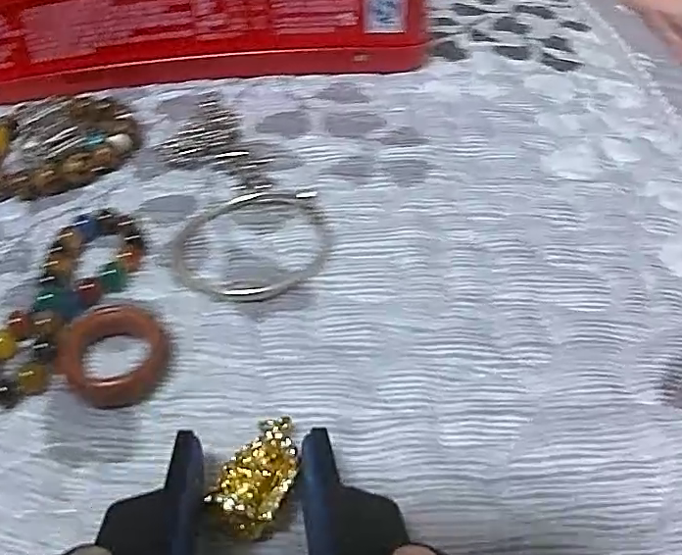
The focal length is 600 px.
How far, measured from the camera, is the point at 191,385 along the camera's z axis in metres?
0.143

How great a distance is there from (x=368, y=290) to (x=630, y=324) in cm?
7.7

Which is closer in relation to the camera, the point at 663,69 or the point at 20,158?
the point at 20,158

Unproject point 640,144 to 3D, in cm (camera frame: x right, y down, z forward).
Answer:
(12.9, -5.7, 23.1)

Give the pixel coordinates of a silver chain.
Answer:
(206, 137)

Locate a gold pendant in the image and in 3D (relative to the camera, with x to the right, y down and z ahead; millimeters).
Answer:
(255,495), at (-16, 44, 115)

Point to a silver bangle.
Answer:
(255, 250)

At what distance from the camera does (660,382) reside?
5.63 inches

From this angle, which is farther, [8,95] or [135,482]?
[8,95]

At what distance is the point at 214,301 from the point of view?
16.4 cm

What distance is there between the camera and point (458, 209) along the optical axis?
0.194 m

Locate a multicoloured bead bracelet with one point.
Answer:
(54, 309)

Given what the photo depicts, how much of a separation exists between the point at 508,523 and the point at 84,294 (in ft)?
0.412

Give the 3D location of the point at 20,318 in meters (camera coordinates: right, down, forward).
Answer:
(-0.089, 0.011, 0.150)

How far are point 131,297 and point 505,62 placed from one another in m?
0.216

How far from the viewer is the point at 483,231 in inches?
7.33

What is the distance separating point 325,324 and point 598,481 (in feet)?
0.264

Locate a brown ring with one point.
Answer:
[115,358]

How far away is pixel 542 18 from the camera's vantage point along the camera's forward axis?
1.100ft

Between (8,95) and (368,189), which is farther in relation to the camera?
(8,95)

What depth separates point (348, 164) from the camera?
21.2 cm

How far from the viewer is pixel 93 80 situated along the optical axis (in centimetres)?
25.7
